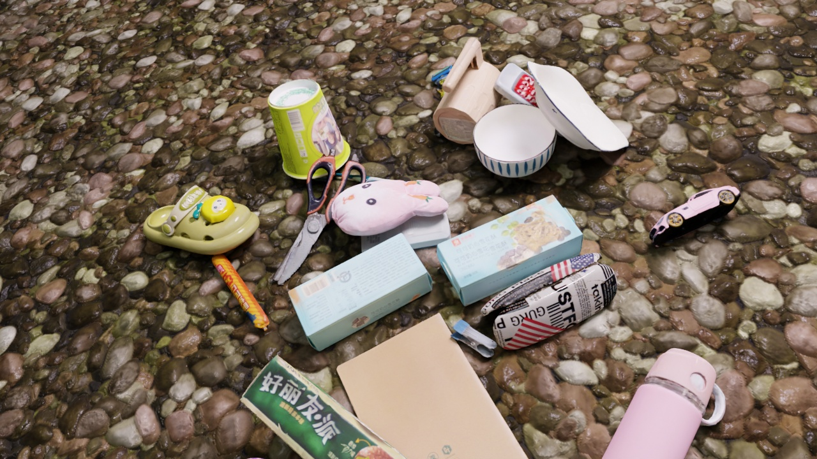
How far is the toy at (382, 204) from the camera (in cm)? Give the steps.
Opposite edges: (331, 219), (438, 187)
Physical size parallel to the image plane ≈ 15.6 cm
Apparent size = sqrt((438 - 331)^2 + (219 - 187)^2) = 112 px
Focal length ≈ 590 px
Depth = focal length * physical size / apparent size = 590 * 15.6 / 112 = 82.2 cm
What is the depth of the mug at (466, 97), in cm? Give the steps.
Opposite edges: (490, 62), (445, 137)
Physical size parallel to the image plane ≈ 13.3 cm
Apparent size = sqrt((490 - 445)^2 + (137 - 62)^2) = 87 px
Depth = focal length * physical size / apparent size = 590 * 13.3 / 87 = 90.2 cm
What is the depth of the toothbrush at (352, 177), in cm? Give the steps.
Opposite edges: (314, 176), (379, 180)
Physical size parallel to the image plane ≈ 10.0 cm
Apparent size = sqrt((379 - 314)^2 + (180 - 176)^2) = 65 px
Depth = focal length * physical size / apparent size = 590 * 10.0 / 65 = 90.8 cm
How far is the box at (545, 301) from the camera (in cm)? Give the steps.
Opposite edges: (492, 328), (613, 271)
Physical size parallel to the image plane ≈ 16.3 cm
Apparent size = sqrt((613 - 492)^2 + (328 - 271)^2) = 134 px
Depth = focal length * physical size / apparent size = 590 * 16.3 / 134 = 71.8 cm
